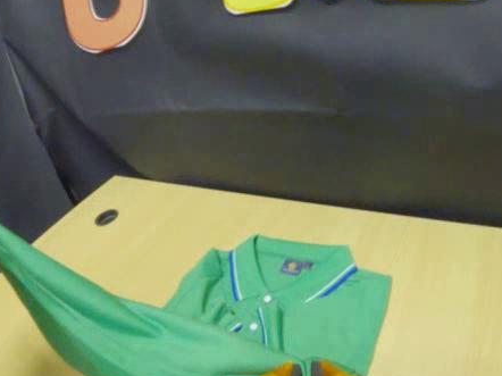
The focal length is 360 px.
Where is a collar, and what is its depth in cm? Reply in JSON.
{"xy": [333, 268], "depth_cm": 47.8}
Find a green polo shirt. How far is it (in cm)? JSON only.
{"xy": [287, 293], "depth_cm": 45.1}
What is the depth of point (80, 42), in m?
0.579
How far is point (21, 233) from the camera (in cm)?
79.5
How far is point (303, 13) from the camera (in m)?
0.407
